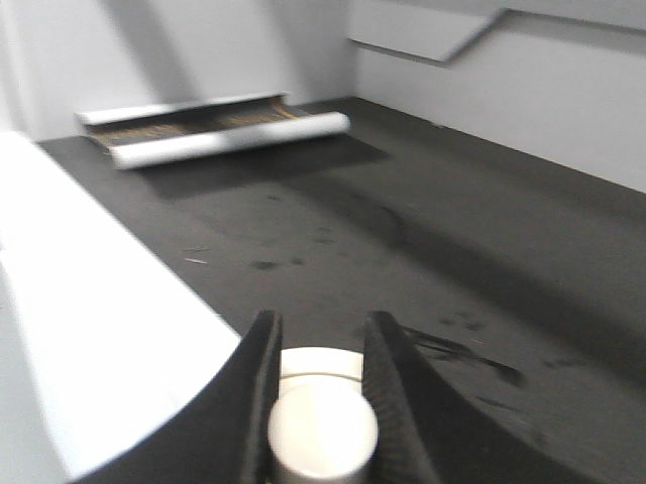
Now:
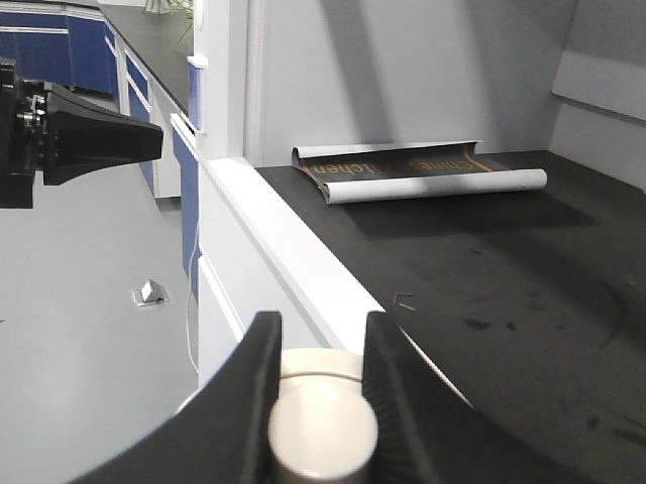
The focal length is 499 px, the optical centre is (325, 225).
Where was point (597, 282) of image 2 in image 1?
[382, 209]
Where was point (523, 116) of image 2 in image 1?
[326, 64]
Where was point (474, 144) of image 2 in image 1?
[284, 96]
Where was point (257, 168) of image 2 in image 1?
[36, 142]
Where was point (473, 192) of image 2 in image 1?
[278, 141]
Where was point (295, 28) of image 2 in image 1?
out of view
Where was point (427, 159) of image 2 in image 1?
[235, 115]
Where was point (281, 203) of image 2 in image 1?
[58, 175]
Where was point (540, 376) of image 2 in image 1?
[318, 302]
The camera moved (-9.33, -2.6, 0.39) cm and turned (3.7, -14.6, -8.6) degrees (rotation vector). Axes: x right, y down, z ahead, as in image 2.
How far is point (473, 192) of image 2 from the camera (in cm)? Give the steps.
Match in image 1: (278, 141)
Lens distortion: small
Without the rotation = (278, 141) rotated by (-3.7, 14.6, 8.6) degrees = (416, 177)
Parallax in x = 416 - 473 = -57 px
Pixels from centre = 416 - 325 = 91 px
Depth = (focal length * move right - pixels from centre * move ahead) / parallax = (499 * (-9.33) - 91 * 0.39) / (-57) = (-4655.67 - 35.49) / (-57) = -4691.16 / (-57) = 82.3 cm
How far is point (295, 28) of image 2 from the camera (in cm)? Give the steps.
Match in image 1: out of view, so can't triangulate
Depth ~ 79.4 cm
